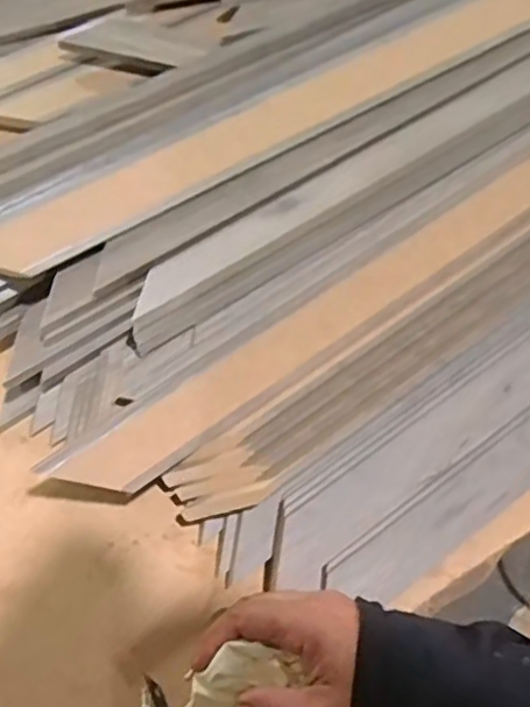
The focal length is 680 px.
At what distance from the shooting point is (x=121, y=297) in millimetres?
445

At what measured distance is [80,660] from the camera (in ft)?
1.233

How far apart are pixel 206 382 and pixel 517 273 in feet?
0.769

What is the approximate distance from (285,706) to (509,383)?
26.4 centimetres

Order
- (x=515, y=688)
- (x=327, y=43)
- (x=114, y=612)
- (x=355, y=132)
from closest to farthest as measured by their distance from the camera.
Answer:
(x=515, y=688) < (x=114, y=612) < (x=355, y=132) < (x=327, y=43)

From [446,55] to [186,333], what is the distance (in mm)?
310

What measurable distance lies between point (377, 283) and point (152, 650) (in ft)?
0.916

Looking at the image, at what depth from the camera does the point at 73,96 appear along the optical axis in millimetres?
604

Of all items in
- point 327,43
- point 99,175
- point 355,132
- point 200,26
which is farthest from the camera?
point 200,26

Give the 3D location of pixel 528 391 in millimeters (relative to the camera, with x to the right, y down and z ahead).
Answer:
(175, 28, 482)

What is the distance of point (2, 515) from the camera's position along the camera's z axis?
418 mm

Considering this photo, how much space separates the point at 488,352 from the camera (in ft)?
1.552

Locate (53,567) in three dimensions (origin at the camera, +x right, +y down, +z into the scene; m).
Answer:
(-0.133, 0.135, 0.405)

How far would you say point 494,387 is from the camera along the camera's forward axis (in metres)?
0.475

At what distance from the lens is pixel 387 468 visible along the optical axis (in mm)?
433

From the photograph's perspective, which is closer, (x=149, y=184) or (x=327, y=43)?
(x=149, y=184)

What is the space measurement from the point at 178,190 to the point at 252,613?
0.936 feet

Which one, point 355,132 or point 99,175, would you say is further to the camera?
point 355,132

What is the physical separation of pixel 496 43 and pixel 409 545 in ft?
1.291

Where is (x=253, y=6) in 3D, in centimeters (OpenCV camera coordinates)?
(-1.4, -29.5, 63.6)

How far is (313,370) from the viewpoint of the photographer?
0.448m

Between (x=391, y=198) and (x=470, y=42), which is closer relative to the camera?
(x=391, y=198)

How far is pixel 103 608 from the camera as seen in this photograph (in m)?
0.395
